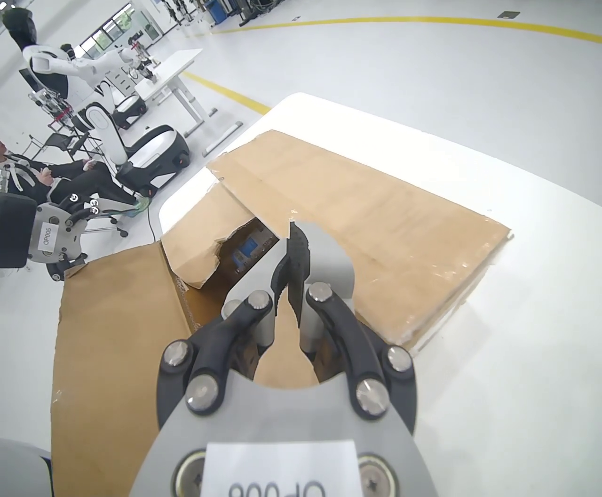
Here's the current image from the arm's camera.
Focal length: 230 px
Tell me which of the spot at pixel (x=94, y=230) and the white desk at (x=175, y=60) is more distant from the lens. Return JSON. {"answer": "spot at pixel (x=94, y=230)"}
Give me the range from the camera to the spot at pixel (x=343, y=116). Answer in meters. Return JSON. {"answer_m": 0.556}
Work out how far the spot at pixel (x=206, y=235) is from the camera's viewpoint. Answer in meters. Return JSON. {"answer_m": 0.286}
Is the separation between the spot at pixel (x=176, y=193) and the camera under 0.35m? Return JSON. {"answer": false}
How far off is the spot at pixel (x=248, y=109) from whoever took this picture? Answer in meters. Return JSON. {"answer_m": 2.160}
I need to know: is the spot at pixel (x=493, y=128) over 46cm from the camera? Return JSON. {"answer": true}
